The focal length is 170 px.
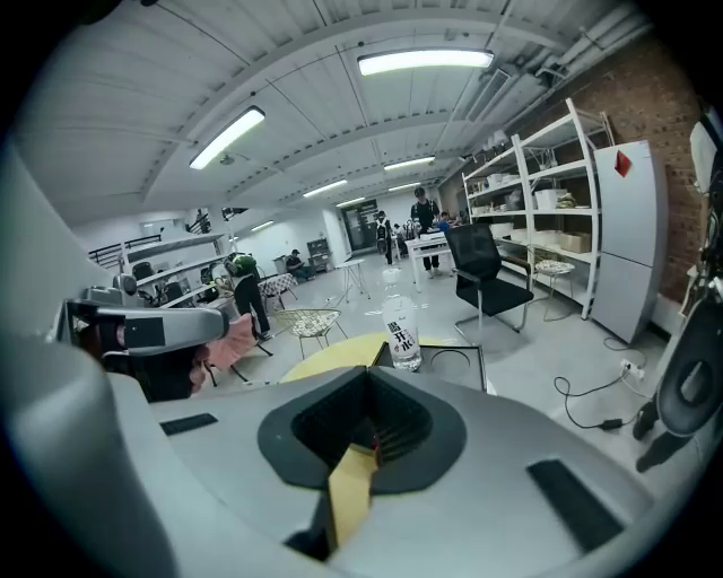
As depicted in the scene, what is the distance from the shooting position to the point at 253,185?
2995 mm

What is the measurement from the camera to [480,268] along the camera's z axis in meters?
1.354

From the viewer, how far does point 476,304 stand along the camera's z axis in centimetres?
114.8

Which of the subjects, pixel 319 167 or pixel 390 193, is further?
pixel 390 193

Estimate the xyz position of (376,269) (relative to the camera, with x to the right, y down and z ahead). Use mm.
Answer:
(317, -423, 4932)

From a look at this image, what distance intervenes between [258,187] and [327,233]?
2198 mm

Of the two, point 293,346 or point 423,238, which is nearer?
point 293,346

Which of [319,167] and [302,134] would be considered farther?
[319,167]

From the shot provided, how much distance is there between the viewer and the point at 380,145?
311.1 cm

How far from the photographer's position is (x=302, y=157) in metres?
2.668

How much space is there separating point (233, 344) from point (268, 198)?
467.1cm

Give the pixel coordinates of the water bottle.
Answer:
[401,329]

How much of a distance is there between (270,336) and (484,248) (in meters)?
2.907

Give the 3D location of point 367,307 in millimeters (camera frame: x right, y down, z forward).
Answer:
(29, 376, 2644)

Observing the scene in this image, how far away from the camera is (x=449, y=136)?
9.350 ft

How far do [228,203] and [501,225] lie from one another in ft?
18.933

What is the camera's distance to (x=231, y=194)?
10.225 ft

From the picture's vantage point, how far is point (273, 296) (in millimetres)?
3367
